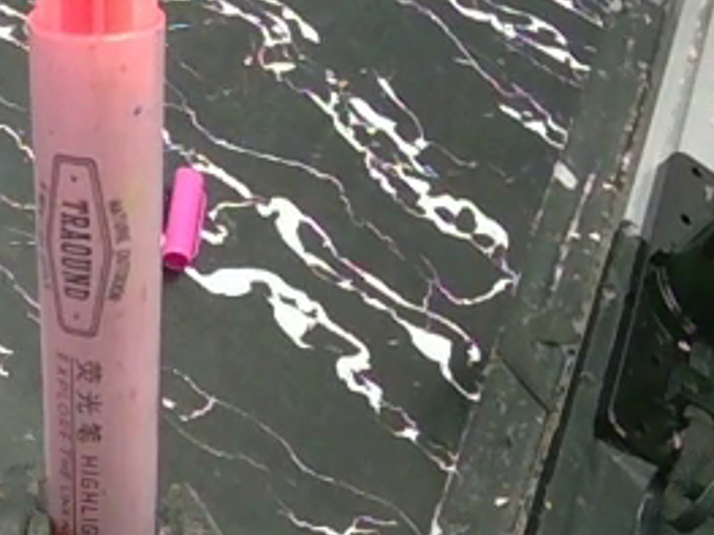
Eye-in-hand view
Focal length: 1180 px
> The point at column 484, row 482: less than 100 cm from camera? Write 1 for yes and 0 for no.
1
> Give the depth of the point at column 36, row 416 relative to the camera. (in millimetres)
Estimated at 362 mm.
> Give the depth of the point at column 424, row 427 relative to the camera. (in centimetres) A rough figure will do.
About 45 cm.
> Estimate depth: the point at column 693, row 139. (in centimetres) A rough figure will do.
Somewhere near 67 cm.
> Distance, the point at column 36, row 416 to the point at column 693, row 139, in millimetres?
Estimated: 423 mm.
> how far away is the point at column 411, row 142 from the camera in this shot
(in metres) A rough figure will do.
Approximately 0.54 m.
